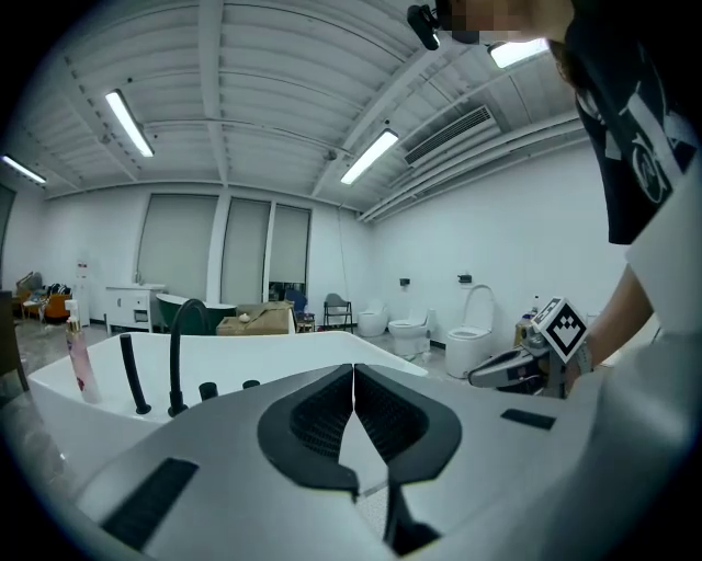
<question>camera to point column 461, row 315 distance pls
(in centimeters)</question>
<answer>209</answer>
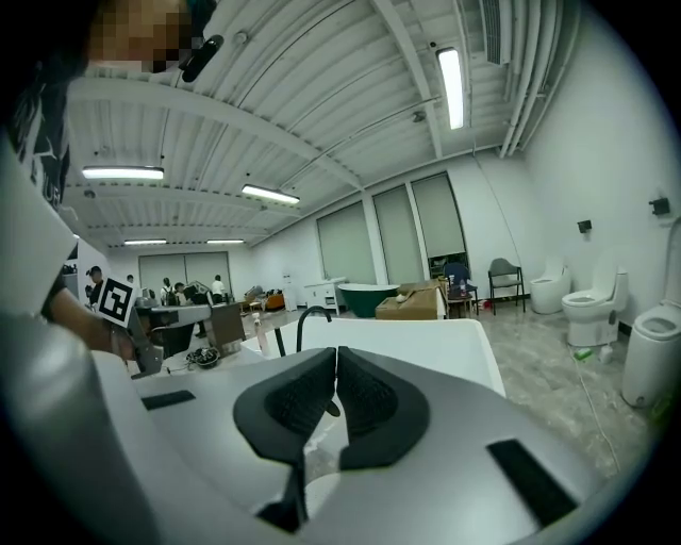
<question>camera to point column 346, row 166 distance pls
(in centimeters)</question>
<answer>278</answer>
